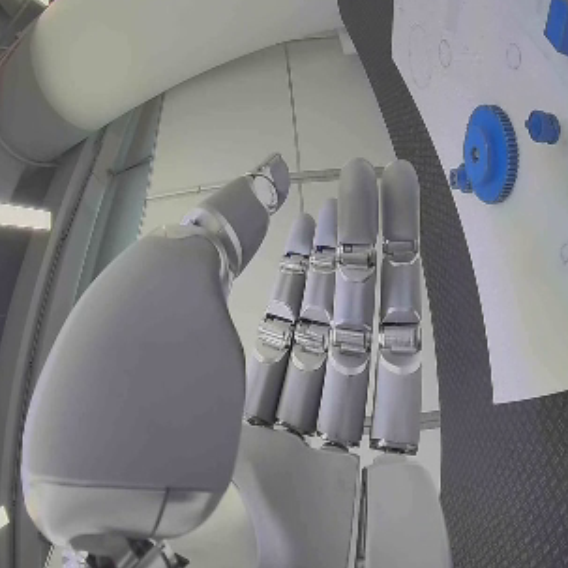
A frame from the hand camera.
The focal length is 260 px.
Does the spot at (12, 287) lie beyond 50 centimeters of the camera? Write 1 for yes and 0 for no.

1

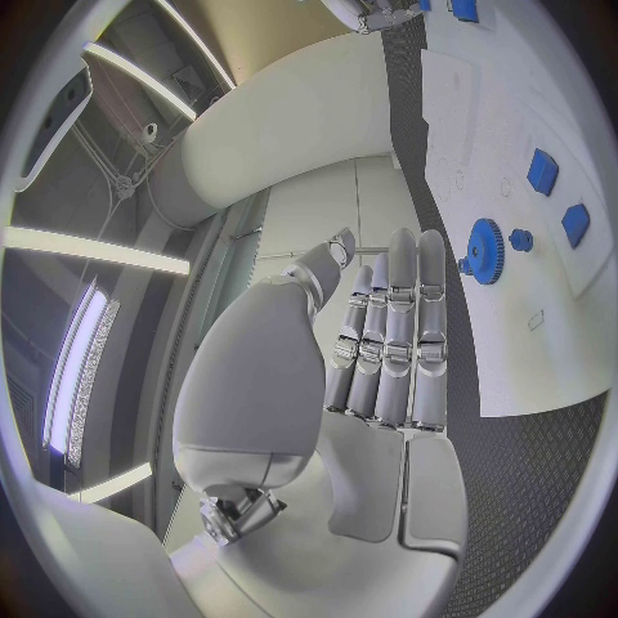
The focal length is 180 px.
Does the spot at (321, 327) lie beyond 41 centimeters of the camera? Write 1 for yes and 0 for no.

1

